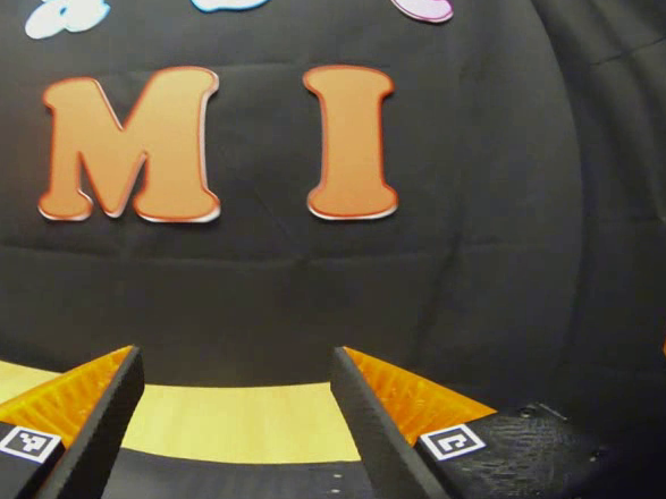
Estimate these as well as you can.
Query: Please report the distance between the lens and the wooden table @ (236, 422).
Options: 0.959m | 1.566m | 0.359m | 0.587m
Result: 0.587m
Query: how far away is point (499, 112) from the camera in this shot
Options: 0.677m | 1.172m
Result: 0.677m
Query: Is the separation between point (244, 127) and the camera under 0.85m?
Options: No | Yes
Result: Yes
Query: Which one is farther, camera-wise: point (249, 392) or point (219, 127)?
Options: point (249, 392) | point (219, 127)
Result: point (249, 392)
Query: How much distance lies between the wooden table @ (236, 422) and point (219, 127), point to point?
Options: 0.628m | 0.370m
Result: 0.628m
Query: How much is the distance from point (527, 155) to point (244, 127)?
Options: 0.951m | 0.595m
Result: 0.595m
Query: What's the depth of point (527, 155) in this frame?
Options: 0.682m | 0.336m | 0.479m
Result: 0.682m
